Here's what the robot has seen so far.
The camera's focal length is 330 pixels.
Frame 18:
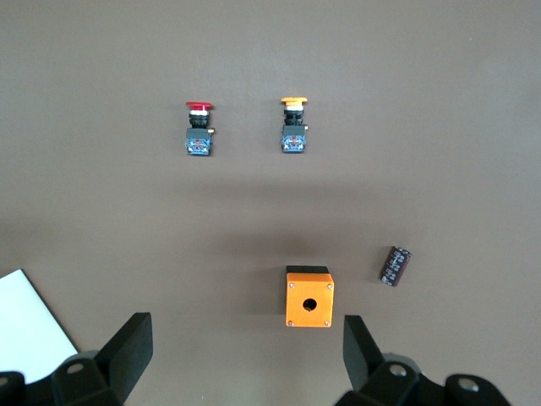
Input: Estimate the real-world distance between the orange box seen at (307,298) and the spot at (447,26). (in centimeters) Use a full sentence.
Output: As the crow flies, the orange box seen at (307,298) to the spot at (447,26) is 46.4 cm.
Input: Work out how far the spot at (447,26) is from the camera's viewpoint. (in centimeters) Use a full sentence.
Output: The distance between the lens and the spot at (447,26) is 47.9 cm.
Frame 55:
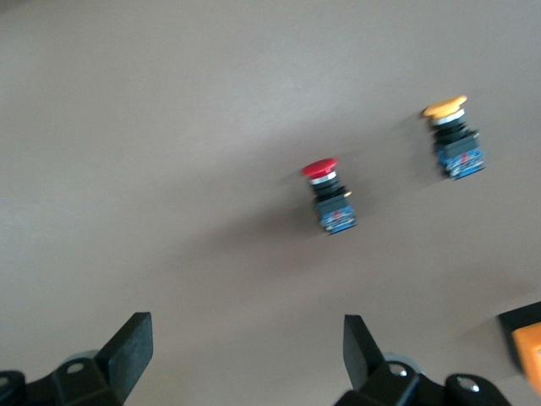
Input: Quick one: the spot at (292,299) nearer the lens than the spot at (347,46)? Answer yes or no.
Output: No.
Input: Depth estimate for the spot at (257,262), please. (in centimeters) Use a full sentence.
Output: The range from the camera to the spot at (257,262) is 40.2 cm.
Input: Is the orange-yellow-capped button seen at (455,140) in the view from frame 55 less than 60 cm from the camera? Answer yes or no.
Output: Yes.
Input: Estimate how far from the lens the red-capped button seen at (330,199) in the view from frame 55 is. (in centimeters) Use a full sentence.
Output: The camera is separated from the red-capped button seen at (330,199) in the view from frame 55 by 35.2 cm.
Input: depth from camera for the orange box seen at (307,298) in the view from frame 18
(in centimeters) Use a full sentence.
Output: The camera's distance to the orange box seen at (307,298) in the view from frame 18 comes out to 52.2 cm.
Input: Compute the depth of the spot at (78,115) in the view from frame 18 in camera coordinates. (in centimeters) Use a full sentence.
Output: The estimated depth of the spot at (78,115) in the view from frame 18 from the camera is 50.5 cm.
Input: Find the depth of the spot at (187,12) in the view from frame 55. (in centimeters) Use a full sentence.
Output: The z-distance from the camera to the spot at (187,12) in the view from frame 55 is 34.3 cm.
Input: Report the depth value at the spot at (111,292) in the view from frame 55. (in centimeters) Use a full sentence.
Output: The camera sees the spot at (111,292) in the view from frame 55 at a depth of 42.1 cm.
